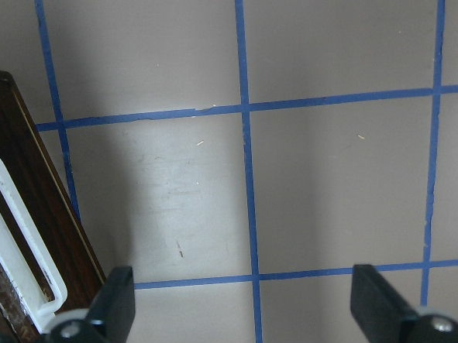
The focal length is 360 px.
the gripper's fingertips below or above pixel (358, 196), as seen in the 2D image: below
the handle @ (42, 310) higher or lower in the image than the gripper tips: lower
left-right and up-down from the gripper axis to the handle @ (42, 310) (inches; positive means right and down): (-6.9, 4.4)
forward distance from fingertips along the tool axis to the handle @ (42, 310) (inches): 6.0
